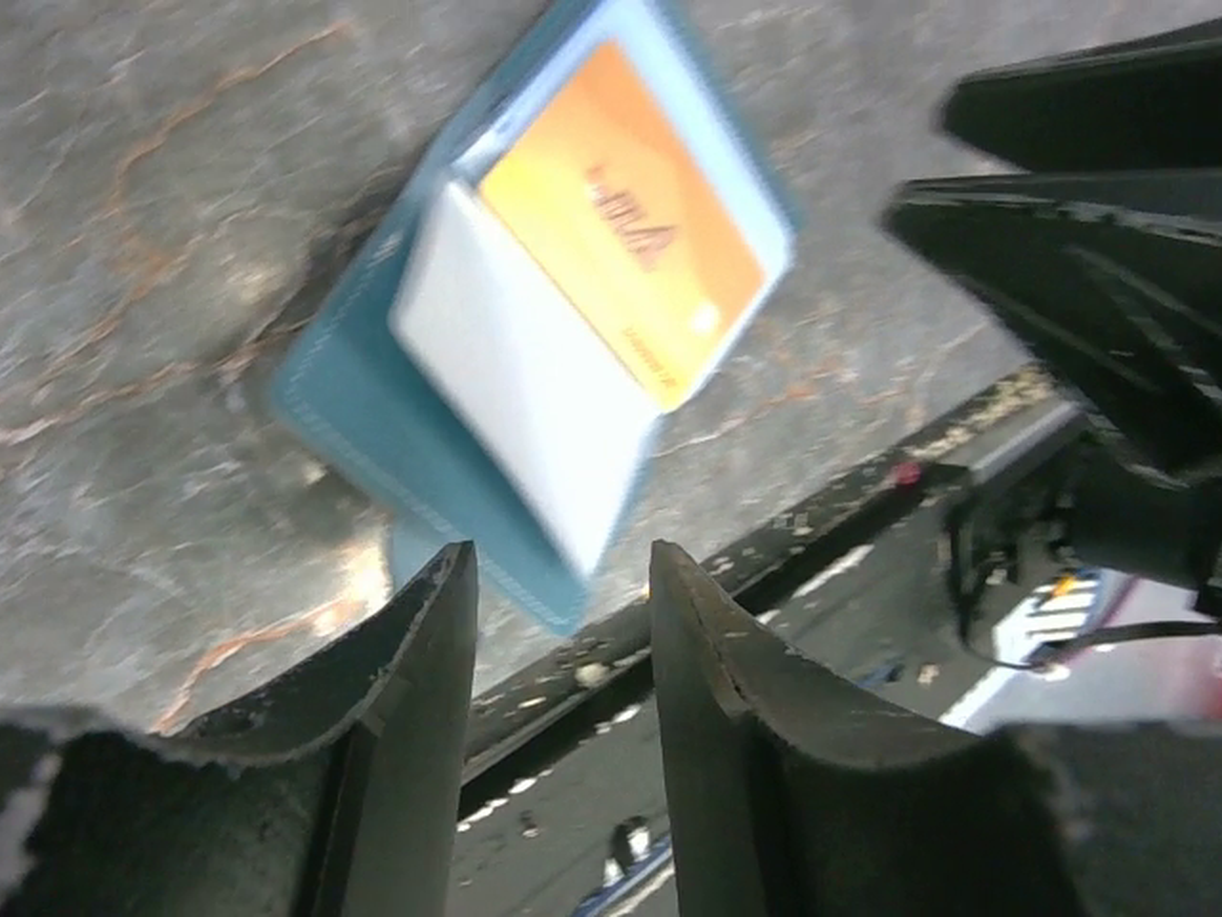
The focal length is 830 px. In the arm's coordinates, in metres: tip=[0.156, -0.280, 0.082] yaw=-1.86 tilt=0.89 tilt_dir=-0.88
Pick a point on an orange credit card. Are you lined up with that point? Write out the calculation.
Orange credit card: pixel (598, 191)
Where the gripper would land, going straight down: (431, 507)
Gap right in the picture ≈ 0.050 m
Gap up in the picture ≈ 0.075 m
Picture right, in the arm's axes = (cos(yaw), sin(yaw)) = (cos(-1.86), sin(-1.86)) = (-0.285, -0.958)
Picture up, in the arm's axes = (-sin(yaw), cos(yaw)) = (0.958, -0.285)
Move = gap right · picture right + gap up · picture up = 0.050 · (-0.285, -0.958) + 0.075 · (0.958, -0.285) = (0.058, -0.069) m
Target = tip + move = (0.156, -0.280) + (0.058, -0.069) = (0.214, -0.349) m
Length of the move = √(0.058² + (-0.069)²) = 0.090 m
Lined up (within 0.02 m)? 0.090 ≥ 0.02, so no
